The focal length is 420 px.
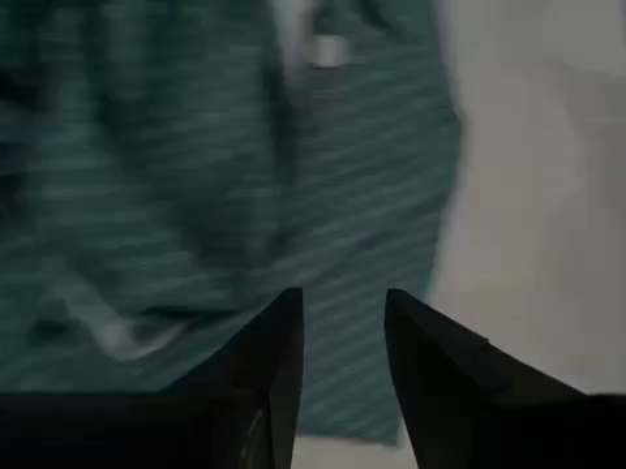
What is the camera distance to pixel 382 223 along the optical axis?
0.206 meters

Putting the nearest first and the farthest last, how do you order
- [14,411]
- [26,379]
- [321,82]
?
[14,411]
[26,379]
[321,82]

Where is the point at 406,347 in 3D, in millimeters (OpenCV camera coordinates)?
(20, 24, 90)

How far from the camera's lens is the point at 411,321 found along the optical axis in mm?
87

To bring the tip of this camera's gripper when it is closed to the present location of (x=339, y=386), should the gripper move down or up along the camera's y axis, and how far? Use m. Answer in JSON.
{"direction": "down", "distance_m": 0.049}

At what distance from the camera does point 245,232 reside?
18.6 centimetres

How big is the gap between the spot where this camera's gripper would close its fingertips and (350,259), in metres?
0.090

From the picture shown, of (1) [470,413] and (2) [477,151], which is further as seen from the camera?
(2) [477,151]

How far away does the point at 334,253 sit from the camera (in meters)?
0.196

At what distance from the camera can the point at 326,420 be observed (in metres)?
0.186

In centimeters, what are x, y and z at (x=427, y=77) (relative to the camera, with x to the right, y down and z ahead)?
(6.4, -8.8, 23.5)

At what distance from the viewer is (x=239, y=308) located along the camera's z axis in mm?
182

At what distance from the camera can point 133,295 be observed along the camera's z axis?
0.168 metres

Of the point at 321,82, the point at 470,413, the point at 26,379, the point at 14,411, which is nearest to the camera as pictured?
the point at 14,411

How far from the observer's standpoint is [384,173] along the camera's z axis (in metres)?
0.209

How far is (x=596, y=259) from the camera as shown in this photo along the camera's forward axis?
10.19 inches

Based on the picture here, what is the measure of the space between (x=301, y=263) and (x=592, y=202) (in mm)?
201

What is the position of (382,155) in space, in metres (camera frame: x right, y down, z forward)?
(0.035, -0.039, 0.211)

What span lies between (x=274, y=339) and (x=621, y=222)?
0.936 ft

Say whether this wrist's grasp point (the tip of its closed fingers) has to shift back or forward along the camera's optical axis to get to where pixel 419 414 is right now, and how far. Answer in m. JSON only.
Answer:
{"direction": "back", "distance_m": 0.025}

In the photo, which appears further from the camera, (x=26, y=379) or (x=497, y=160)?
(x=497, y=160)

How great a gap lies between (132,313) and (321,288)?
0.263ft

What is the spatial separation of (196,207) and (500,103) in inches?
7.59

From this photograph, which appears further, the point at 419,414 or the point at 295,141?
the point at 295,141

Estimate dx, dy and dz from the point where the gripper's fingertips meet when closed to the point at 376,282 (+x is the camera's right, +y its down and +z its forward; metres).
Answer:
(0.019, 0.003, 0.094)

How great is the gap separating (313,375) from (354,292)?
0.042 meters

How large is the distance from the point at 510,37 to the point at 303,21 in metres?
0.140
